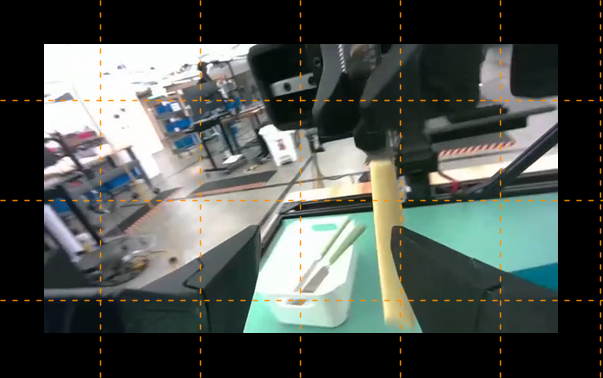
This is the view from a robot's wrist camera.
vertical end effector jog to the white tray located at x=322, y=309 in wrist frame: Down by 22.9 cm
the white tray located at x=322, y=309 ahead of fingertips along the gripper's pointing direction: 19.3 cm
